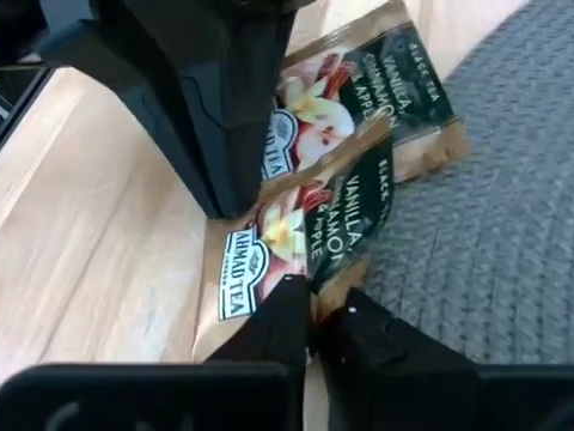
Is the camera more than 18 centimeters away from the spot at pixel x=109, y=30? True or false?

False.

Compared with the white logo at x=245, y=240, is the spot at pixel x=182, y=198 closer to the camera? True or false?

False.

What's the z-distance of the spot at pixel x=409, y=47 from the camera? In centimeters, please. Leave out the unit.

13.5

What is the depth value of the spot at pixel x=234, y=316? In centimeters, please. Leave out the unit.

11.4

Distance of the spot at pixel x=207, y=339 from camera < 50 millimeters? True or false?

False.

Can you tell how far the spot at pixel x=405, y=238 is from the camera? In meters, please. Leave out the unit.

0.112

